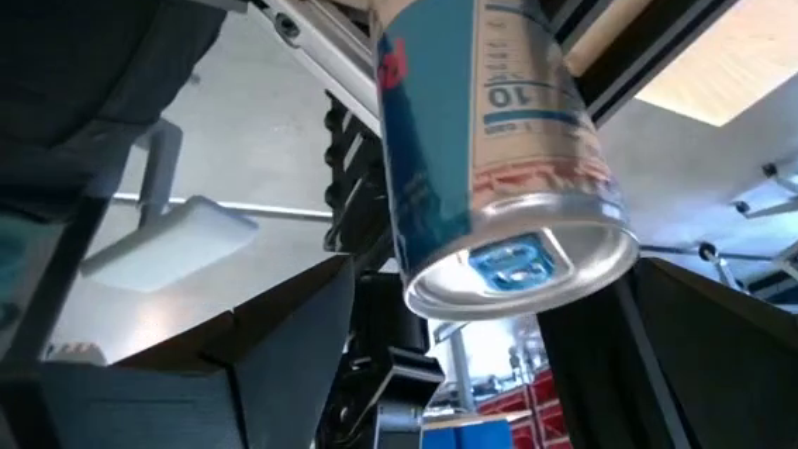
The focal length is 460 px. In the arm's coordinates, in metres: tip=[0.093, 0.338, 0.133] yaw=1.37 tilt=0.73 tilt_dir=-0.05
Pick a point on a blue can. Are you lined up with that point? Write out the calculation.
Blue can: at (472, 125)
Going straight down, the gripper lands: above the image
Error right in the image: about -0.003 m
Error up in the image: about 0.020 m (as if seen from straight overhead; perspective puts the point's pixel below the landing spot)
Image right, in the arm's axes = (cos(yaw), sin(yaw)) = (cos(1.37), sin(1.37)) = (0.199, 0.980)
Image up, in the arm's axes = (-sin(yaw), cos(yaw)) = (-0.980, 0.199)
Move = error right * image right + error up * image up = -0.003 * (0.199, 0.980) + 0.020 * (-0.980, 0.199) = (-0.020, 0.001) m
Target = tip + move = (0.093, 0.338) + (-0.020, 0.001) = (0.073, 0.339) m
Length of the move = sqrt((-0.020)^2 + 0.001^2) = 0.02002 m
Lined up (within 0.02 m)? 0.02002 >= 0.02, so no
